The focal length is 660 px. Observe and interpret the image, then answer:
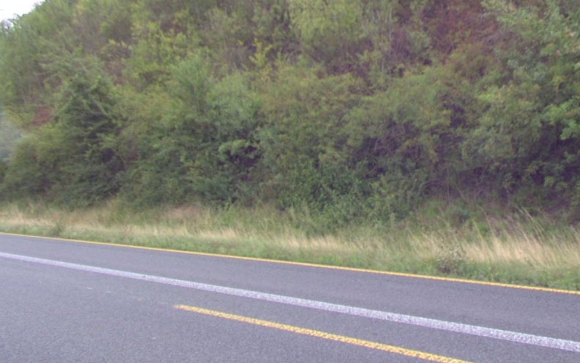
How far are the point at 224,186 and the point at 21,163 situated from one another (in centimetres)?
1555

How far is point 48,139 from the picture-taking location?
2872cm

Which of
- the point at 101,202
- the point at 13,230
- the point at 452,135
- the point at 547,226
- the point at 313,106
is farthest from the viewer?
the point at 101,202

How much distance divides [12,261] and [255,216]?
6.66 meters

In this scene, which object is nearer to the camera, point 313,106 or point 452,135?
point 452,135

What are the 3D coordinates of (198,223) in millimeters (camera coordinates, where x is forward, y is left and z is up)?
(20433, 2685, -1221)

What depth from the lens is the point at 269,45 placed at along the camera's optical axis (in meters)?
26.3

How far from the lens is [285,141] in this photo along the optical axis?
18.1 m

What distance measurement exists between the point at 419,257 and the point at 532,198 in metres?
3.37

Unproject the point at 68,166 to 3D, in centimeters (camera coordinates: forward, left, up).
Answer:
(2898, 902, 62)

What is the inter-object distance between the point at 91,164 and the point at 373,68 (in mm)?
14067

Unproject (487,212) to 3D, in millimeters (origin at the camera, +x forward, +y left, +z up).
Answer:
(13666, -4192, -634)

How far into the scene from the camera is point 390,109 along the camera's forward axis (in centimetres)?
1570

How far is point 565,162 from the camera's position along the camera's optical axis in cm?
1235

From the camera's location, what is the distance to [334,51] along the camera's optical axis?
21.9 m

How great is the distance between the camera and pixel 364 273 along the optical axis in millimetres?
10818

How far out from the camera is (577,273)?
30.3 ft

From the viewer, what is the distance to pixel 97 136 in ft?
88.1

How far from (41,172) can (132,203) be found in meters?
7.88

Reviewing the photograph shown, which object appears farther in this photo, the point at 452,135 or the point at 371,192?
the point at 371,192

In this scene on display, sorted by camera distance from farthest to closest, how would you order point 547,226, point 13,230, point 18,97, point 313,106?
point 18,97 → point 13,230 → point 313,106 → point 547,226

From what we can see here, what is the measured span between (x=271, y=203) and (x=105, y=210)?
9269mm

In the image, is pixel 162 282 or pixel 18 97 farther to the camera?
pixel 18 97
